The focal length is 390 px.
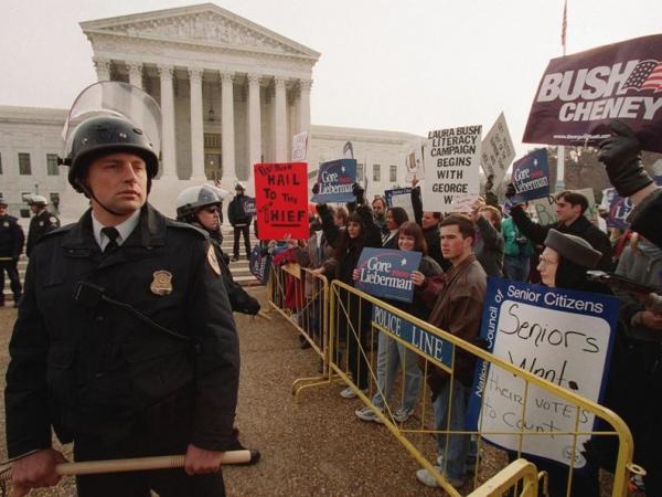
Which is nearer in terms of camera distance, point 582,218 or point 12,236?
point 582,218

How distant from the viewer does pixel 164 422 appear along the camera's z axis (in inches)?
63.7

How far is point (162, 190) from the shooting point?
99.3ft

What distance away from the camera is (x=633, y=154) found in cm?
141

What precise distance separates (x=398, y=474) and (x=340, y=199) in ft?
13.9

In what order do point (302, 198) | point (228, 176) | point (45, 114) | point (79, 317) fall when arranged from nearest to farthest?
point (79, 317), point (302, 198), point (228, 176), point (45, 114)

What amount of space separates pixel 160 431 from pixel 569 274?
2181 mm

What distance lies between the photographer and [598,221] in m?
9.28

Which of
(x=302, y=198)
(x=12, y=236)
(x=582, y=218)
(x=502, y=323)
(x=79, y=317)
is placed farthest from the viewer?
(x=12, y=236)

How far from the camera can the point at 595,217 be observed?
26.4 ft

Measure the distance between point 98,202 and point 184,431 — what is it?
1.03 m

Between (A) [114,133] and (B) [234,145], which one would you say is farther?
(B) [234,145]

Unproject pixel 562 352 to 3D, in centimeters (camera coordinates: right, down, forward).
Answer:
(116, 52, 192)

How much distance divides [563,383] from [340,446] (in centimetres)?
202

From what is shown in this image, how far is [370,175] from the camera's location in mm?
51791

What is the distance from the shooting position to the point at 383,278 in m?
3.61

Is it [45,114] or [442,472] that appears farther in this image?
[45,114]

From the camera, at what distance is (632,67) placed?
7.51 feet

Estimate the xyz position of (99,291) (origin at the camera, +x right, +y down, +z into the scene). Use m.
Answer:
(-0.84, 0.16, 1.45)

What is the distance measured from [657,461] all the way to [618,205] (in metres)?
4.27

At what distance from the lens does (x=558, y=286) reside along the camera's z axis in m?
2.15

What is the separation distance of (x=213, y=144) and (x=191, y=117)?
4557mm

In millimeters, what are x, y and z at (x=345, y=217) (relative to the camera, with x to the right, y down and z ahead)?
(251, -518, 6366)
